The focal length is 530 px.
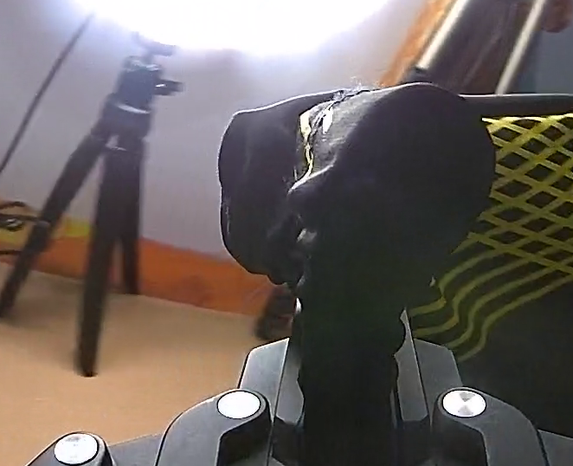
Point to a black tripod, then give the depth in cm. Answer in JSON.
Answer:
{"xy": [102, 211], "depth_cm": 30.9}

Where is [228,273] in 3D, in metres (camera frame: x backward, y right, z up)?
(-0.511, -0.056, -0.039)

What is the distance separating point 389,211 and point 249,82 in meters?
0.373

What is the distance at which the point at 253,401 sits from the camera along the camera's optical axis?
0.087m

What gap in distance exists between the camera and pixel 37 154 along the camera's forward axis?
424 mm

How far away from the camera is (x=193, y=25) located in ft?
0.916

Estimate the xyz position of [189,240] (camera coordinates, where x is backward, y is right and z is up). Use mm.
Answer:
(-509, -94, -8)

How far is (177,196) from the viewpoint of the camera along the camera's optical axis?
47.8 centimetres

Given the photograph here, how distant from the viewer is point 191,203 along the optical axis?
19.11 inches

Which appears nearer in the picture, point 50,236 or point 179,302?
point 50,236

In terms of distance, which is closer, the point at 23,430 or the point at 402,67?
the point at 23,430

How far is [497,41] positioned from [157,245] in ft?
1.147

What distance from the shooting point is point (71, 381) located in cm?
32.8

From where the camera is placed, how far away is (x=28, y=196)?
1.458 feet

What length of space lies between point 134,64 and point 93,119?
15.1 centimetres

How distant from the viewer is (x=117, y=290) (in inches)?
16.57

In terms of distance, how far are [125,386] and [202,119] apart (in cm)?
22.5

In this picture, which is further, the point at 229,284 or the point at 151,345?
the point at 229,284
